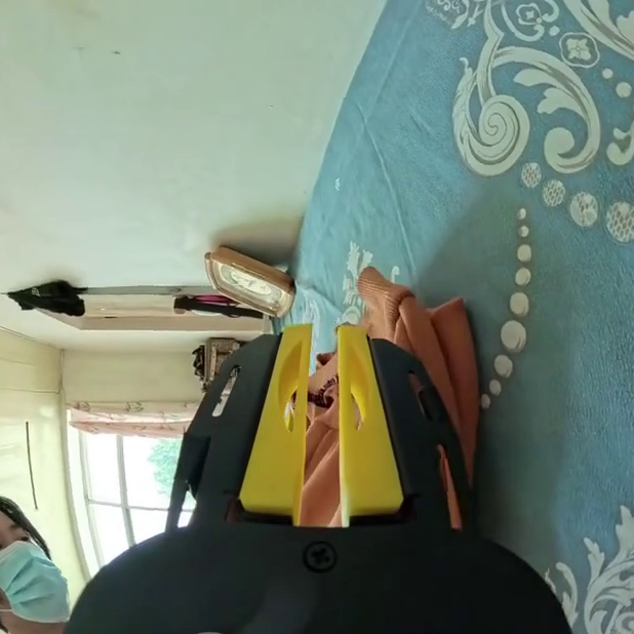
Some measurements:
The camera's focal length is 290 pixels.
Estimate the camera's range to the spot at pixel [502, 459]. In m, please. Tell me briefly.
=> The spot at pixel [502, 459] sits 0.158 m from the camera.
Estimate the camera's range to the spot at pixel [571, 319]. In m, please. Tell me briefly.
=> The spot at pixel [571, 319] sits 0.119 m from the camera.
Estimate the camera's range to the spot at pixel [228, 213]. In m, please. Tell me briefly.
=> The spot at pixel [228, 213] sits 0.851 m from the camera.
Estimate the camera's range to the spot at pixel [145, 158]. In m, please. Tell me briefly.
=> The spot at pixel [145, 158] sits 0.581 m from the camera.
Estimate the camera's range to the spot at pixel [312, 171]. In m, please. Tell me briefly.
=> The spot at pixel [312, 171] sits 0.690 m from the camera.
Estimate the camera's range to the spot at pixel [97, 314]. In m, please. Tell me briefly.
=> The spot at pixel [97, 314] sits 2.018 m from the camera.
